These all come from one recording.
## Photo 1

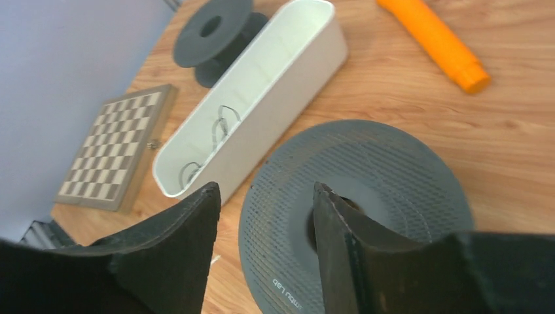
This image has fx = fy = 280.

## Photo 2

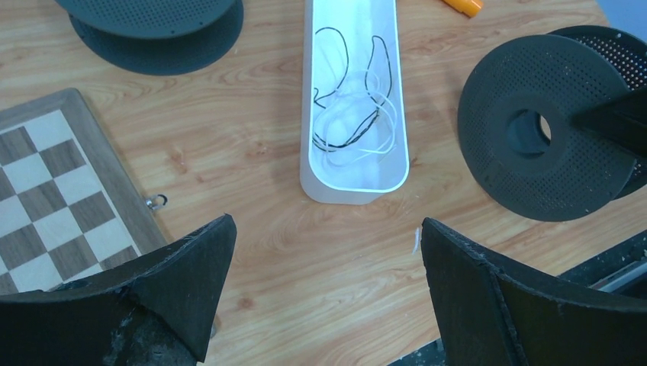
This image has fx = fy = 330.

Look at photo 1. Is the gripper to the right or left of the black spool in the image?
left
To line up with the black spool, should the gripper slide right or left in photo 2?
left
